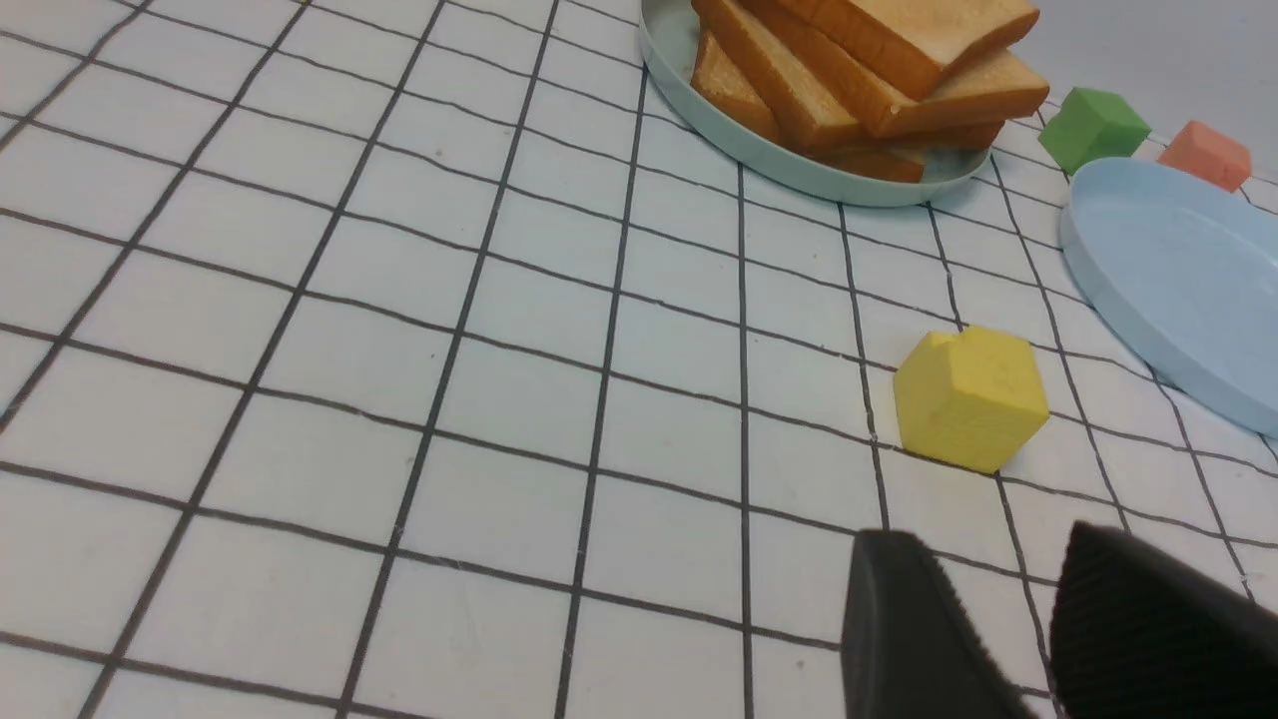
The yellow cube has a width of 5cm.
